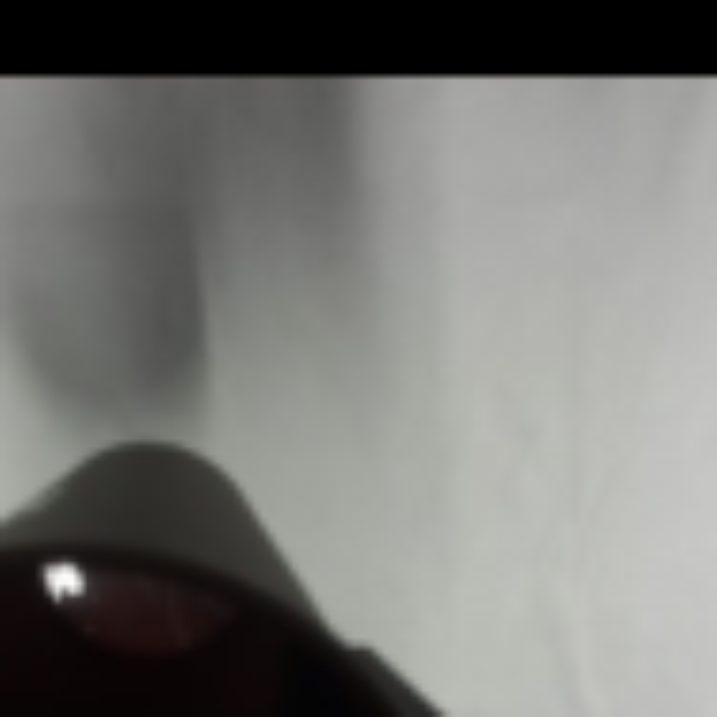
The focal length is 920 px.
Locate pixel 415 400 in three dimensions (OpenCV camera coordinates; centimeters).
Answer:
(1.9, 1.5, 32.6)

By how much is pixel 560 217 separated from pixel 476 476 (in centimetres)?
8.8

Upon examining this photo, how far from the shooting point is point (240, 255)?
0.985 ft

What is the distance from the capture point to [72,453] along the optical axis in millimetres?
308

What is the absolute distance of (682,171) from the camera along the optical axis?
320 mm

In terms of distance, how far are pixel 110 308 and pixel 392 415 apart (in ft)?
0.333

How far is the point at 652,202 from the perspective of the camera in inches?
12.64

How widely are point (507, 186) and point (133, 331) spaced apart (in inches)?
4.81

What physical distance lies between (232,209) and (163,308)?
3.7cm

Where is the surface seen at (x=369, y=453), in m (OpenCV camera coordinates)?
(0.004, 0.033, 0.329)

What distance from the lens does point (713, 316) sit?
33.7 centimetres

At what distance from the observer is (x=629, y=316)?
33.2cm

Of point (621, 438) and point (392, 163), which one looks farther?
point (621, 438)

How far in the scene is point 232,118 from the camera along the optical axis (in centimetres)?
28.8

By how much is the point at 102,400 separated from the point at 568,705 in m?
0.229

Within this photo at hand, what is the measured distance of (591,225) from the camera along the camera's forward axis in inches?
12.58

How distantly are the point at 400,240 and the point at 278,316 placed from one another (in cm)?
4.4

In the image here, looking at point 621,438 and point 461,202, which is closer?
point 461,202

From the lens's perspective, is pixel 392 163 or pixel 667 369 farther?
pixel 667 369

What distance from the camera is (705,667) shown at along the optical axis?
0.386 meters

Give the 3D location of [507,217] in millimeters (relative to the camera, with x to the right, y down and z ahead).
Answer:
(43, -41, 313)
